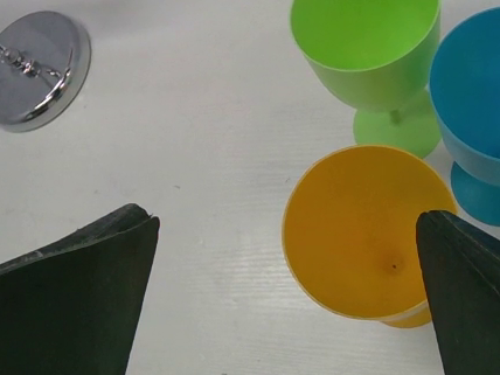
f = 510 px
When packing items in order from the camera's right side to its left side, would the gripper be packed after the orange cup located at (370,187)? Return JSON.
Answer:
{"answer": "yes"}
If you cropped rows off the top of the photo one at a time, which of the orange cup located at (370,187) or the green cup located at (367,2) would disappear first? Return JSON.
Answer:
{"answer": "the green cup"}
